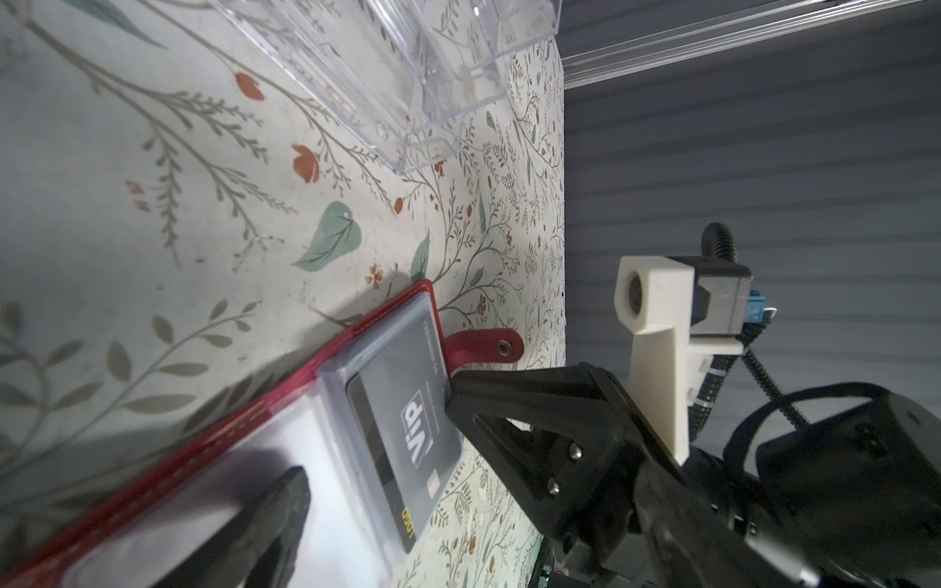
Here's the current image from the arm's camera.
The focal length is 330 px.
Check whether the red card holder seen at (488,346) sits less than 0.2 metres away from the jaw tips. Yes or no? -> Yes
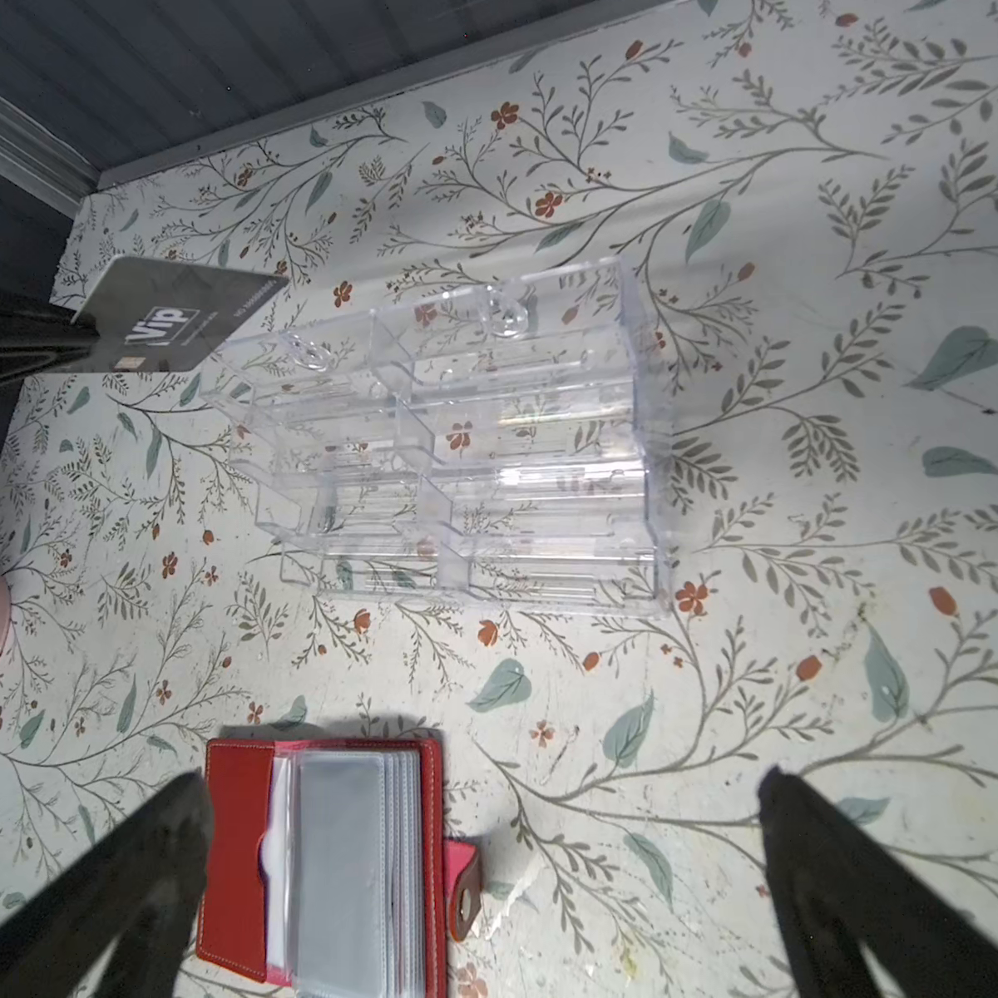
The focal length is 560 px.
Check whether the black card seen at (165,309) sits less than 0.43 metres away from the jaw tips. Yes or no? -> Yes
